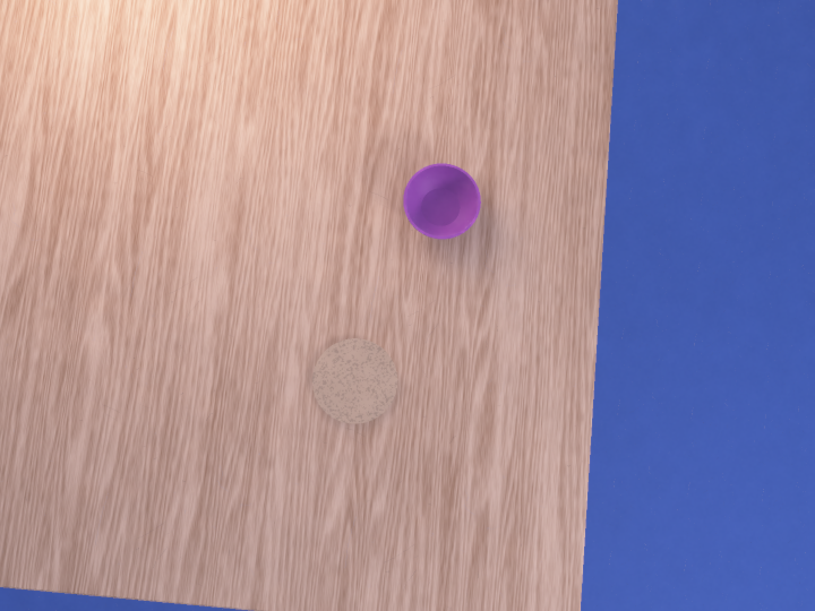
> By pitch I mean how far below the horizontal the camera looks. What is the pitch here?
82°
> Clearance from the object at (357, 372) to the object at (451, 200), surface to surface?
144 mm
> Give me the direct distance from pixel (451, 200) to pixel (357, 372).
243 mm
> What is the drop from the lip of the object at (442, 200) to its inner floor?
29 mm
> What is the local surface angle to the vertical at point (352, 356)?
90°
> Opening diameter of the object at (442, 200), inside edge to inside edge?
88 mm
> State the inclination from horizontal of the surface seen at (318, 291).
0°
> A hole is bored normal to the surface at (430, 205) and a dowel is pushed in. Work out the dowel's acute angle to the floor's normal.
0°
